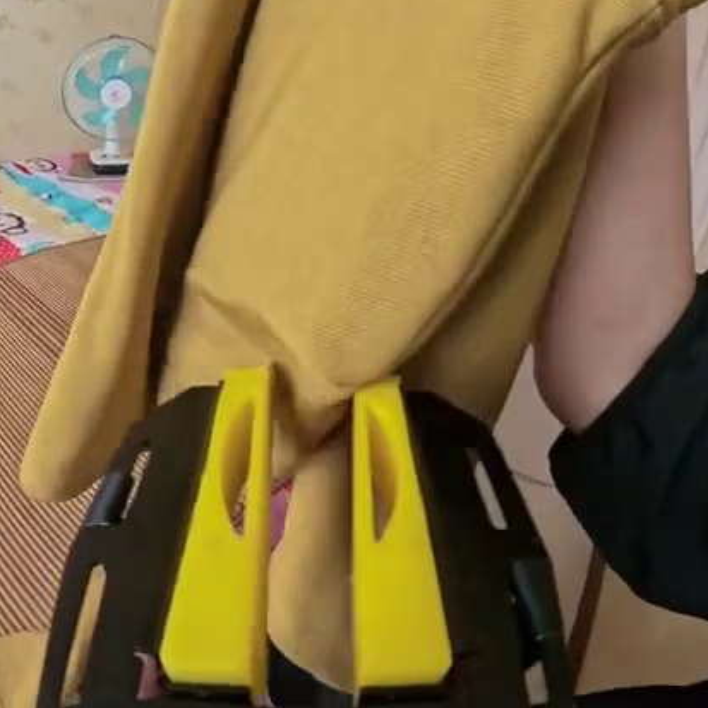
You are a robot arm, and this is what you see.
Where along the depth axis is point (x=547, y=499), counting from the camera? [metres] It's roughly 1.539 metres from the lens.
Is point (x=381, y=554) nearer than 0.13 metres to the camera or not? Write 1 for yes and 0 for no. 1
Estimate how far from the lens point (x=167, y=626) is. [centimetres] It's 6.1 centimetres away.
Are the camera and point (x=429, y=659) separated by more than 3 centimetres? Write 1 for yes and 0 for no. 1
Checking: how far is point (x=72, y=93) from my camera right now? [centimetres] It's 126.3 centimetres away.
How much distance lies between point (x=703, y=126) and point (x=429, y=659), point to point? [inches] ~101.5 inches
